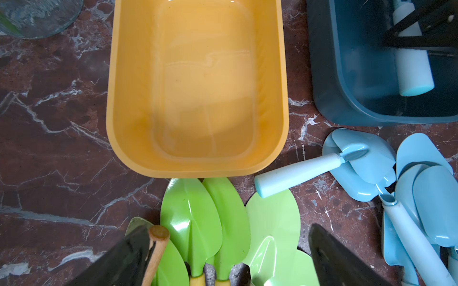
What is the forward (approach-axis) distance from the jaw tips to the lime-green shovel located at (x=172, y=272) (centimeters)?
Still 3.4 centimeters.
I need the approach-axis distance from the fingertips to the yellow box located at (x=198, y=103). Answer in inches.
5.8 inches ahead.
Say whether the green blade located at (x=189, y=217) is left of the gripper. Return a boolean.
True
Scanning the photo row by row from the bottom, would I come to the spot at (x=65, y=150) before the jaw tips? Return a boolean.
False.
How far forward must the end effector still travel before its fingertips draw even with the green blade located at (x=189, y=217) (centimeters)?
Around 6.8 centimeters to go.
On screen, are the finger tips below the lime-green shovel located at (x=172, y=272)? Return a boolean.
False.
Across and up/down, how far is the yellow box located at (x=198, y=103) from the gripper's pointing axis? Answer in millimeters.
You'd move 40 millimeters left and 35 millimeters up.
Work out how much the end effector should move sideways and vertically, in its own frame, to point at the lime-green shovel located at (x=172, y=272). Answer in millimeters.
Shift 61 millimeters left and 112 millimeters down.
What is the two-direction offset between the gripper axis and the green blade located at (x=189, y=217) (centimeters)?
It's 4.5 centimeters left and 7.1 centimeters down.
